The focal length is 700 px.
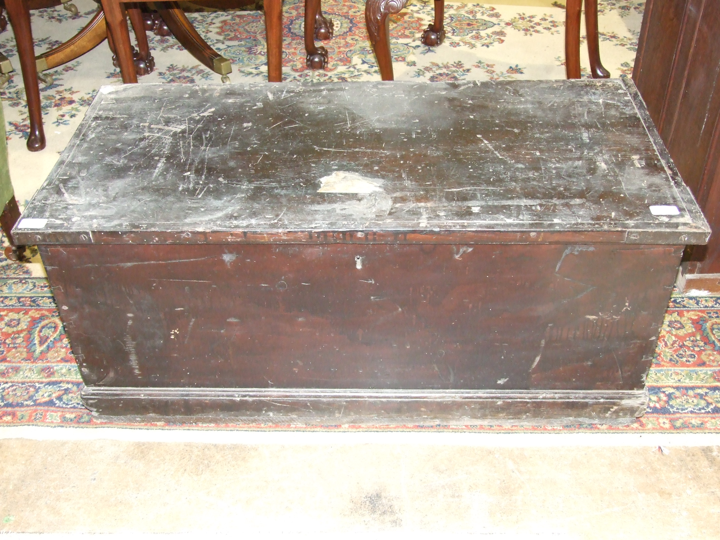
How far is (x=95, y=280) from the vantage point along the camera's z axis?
135 cm

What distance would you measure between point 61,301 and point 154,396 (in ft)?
0.96

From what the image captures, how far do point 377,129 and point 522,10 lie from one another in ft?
6.60

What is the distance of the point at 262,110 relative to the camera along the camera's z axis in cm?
160

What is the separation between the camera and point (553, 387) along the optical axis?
1.48 metres

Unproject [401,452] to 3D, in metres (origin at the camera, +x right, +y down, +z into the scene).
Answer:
(0.09, 0.39, 1.49)

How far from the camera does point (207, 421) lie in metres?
1.55

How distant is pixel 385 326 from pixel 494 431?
1.18ft

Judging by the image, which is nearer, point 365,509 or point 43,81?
point 365,509

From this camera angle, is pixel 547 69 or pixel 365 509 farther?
pixel 547 69

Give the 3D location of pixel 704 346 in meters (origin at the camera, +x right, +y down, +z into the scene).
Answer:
(0.84, 0.19, 1.71)

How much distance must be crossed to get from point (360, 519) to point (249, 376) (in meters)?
0.37

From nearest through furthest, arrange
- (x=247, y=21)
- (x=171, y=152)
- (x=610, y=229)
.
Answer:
(x=610, y=229) < (x=171, y=152) < (x=247, y=21)

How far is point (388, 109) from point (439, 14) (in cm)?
146

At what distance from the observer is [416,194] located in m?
1.34

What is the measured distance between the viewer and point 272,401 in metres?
1.52

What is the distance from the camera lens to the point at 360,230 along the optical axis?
1247mm

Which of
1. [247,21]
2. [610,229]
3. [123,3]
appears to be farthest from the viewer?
[247,21]

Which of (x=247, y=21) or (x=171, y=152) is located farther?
(x=247, y=21)

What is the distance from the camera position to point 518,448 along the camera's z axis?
58.8 inches

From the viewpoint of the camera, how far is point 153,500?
1408 millimetres

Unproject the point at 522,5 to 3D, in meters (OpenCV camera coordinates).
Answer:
(0.75, -1.22, 3.23)

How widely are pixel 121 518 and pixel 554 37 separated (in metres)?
2.53
